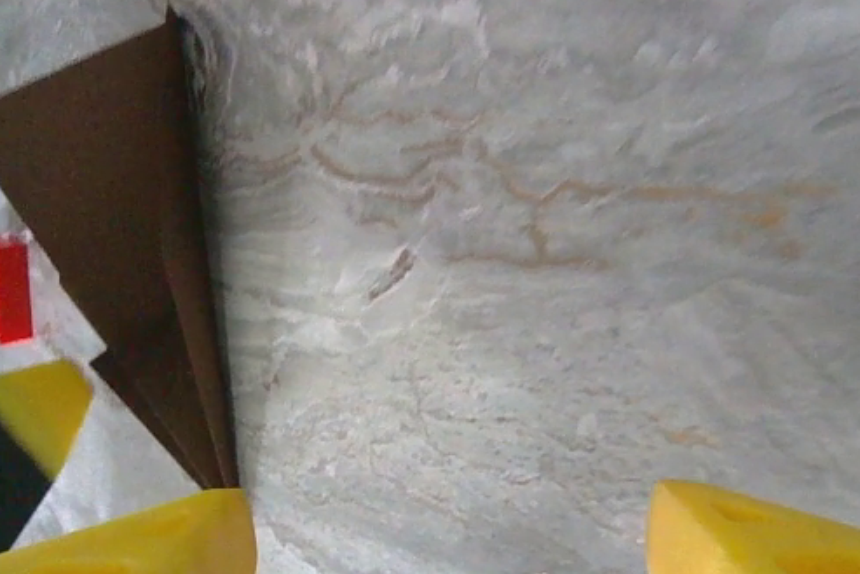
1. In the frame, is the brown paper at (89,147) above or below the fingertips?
above
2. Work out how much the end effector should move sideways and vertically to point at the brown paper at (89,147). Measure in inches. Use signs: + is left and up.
+5.2, +0.1
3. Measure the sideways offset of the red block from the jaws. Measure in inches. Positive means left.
+10.6
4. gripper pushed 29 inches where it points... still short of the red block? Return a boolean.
false
